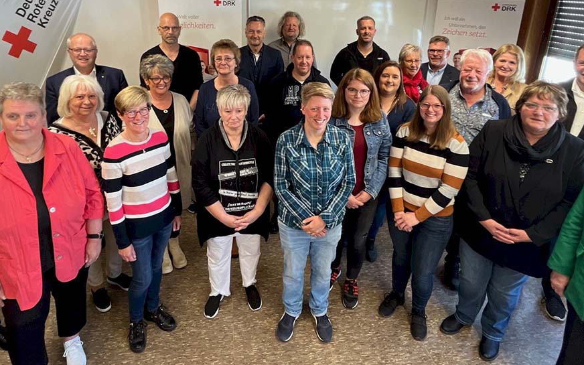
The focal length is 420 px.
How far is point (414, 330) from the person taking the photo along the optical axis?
7.72 ft

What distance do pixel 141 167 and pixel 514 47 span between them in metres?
2.29

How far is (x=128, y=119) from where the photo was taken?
1.87 metres

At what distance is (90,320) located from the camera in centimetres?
242

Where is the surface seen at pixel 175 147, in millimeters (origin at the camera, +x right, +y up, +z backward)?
(-733, 223, -2686)

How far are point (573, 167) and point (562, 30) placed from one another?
125 inches

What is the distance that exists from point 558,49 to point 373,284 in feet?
10.8

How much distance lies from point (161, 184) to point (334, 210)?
0.85 m

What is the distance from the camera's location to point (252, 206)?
224 centimetres

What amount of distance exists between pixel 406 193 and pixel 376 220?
24.5 inches

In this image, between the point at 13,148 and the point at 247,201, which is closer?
the point at 13,148

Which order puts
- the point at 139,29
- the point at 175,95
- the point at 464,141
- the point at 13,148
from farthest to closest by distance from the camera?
1. the point at 139,29
2. the point at 175,95
3. the point at 464,141
4. the point at 13,148

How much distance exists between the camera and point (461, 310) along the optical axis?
237cm

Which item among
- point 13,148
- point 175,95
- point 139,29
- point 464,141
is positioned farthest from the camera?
point 139,29

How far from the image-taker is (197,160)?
2.10 meters

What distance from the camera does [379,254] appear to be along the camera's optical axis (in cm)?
321

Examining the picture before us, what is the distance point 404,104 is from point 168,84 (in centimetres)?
138

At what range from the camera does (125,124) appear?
193 centimetres

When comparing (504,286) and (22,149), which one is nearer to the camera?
(22,149)

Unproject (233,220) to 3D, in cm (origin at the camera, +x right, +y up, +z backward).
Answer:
(-30, -20, -219)

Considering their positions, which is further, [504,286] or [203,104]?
[203,104]

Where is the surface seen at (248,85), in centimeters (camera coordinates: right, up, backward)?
(-29, 65, -285)

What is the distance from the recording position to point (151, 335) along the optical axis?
231 cm
